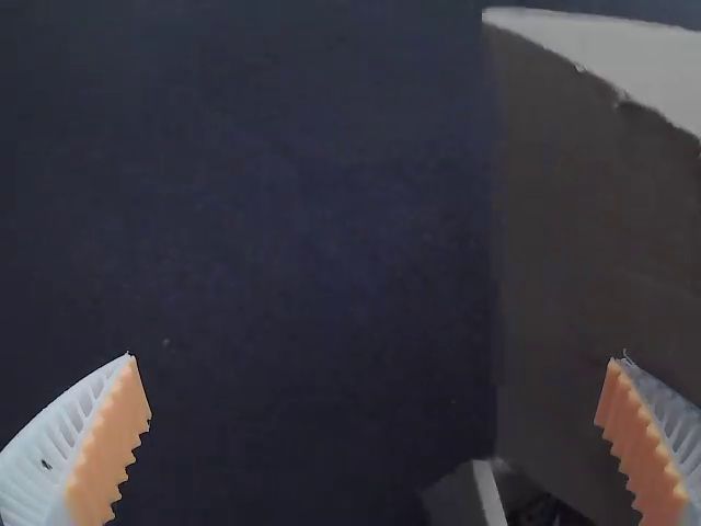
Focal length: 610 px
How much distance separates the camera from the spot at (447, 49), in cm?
40cm
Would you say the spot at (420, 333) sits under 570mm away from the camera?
yes
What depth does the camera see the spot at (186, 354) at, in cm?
27cm
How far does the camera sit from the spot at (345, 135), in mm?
346mm
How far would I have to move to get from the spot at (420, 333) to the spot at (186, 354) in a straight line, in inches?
4in
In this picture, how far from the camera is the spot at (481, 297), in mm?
302mm
